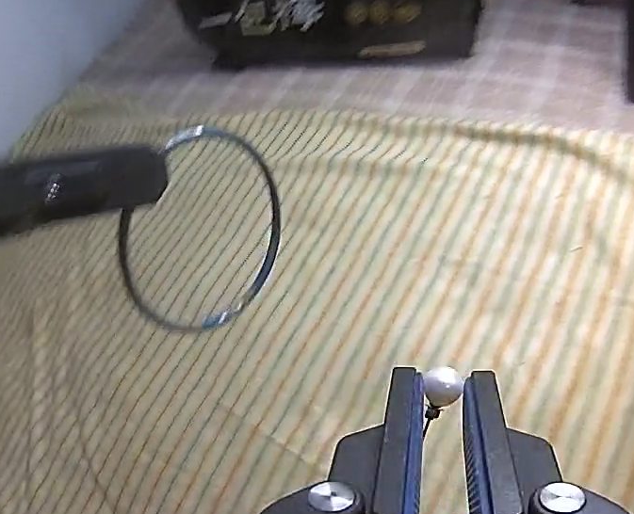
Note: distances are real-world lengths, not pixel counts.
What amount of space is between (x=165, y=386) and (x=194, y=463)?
50mm

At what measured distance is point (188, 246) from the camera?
1.188 ft

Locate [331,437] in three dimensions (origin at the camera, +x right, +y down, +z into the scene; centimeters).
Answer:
(0.4, 8.2, 25.6)

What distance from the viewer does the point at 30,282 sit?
39.8 centimetres

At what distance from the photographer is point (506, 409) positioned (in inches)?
9.18

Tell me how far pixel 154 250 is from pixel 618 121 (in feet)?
0.99

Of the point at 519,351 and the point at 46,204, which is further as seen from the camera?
the point at 519,351

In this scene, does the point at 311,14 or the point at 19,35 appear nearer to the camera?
the point at 311,14

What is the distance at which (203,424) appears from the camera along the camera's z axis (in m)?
0.28

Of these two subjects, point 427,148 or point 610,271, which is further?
point 427,148

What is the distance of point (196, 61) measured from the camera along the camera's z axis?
0.51 m

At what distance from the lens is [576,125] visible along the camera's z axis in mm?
314

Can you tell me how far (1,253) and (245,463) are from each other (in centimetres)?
30.1

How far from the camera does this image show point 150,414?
11.74 inches

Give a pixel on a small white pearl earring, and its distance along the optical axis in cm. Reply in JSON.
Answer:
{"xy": [442, 385], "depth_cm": 12.3}

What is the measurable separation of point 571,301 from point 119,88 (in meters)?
0.46

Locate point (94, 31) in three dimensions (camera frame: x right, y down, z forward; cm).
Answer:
(-26.6, -25.0, 59.8)

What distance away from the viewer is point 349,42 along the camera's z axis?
41.1 cm
